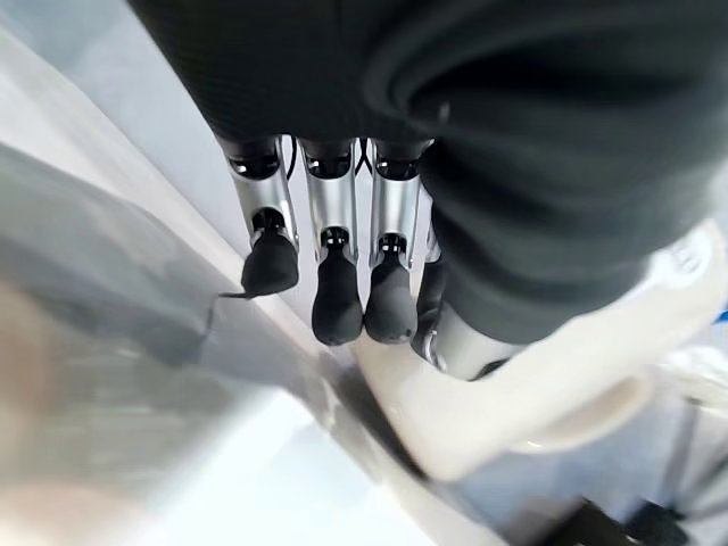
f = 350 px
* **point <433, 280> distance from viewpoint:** 5.0 inches.
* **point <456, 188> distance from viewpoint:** 2.6 inches.
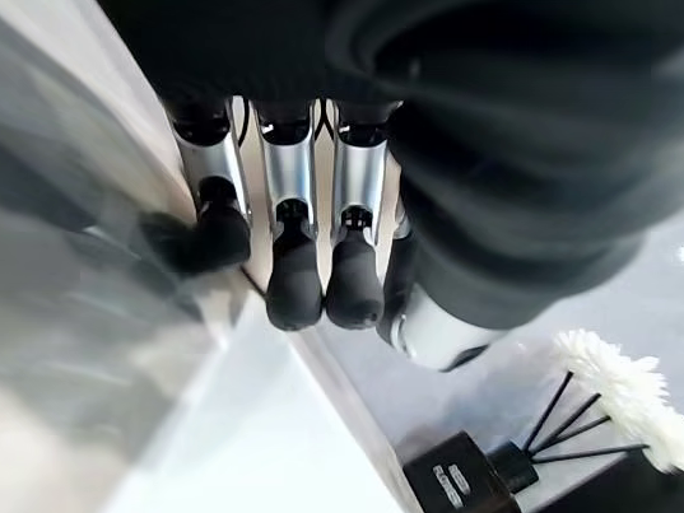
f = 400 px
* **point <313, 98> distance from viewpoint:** 3.2 inches.
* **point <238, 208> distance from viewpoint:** 5.1 inches.
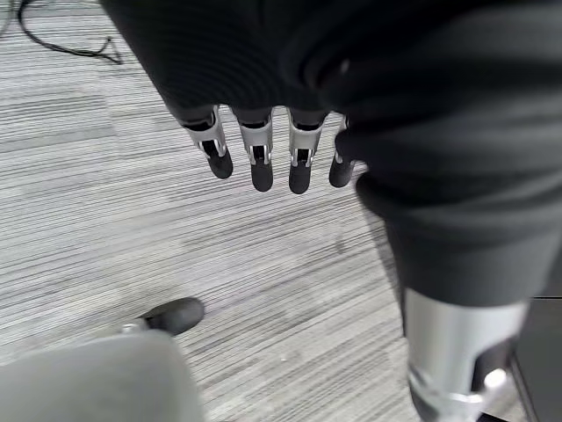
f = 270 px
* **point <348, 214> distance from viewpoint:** 27.8 inches.
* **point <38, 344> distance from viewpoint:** 18.7 inches.
